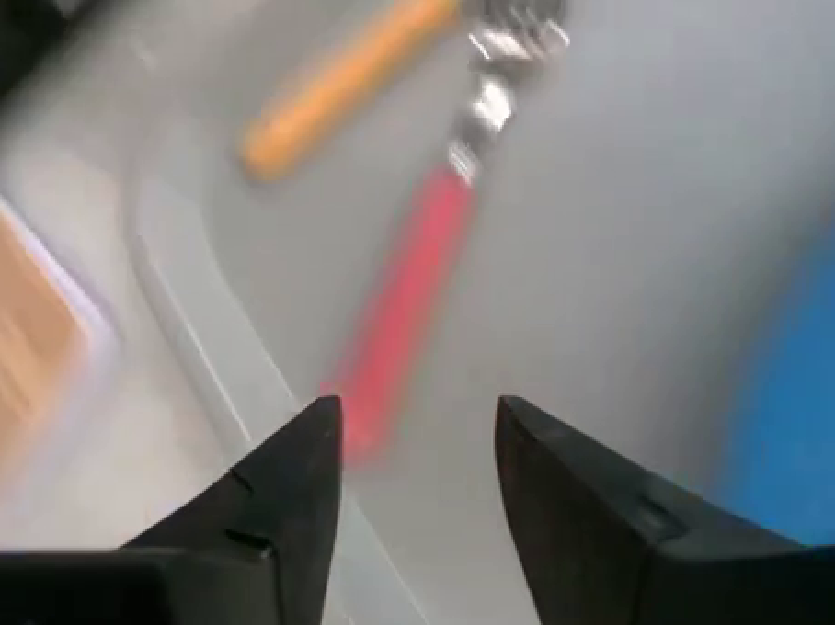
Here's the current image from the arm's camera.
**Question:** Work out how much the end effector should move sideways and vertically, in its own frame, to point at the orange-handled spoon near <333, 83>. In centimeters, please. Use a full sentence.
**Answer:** To center the orange-handled spoon near <333, 83> on the tool axis, the gripper moves 2.6cm to the left and 6.2cm up.

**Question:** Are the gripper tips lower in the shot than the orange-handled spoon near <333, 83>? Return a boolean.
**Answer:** True.

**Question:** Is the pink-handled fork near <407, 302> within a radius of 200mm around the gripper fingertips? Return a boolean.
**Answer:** true

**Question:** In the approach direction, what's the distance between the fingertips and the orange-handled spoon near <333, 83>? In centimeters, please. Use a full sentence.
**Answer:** In the gripper's forward direction, the gap from the tips to the orange-handled spoon near <333, 83> measures 14.3cm.

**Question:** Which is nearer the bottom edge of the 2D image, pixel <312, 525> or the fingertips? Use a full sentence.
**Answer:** Pixel <312, 525> is closer to the bottom edge than the fingertips.

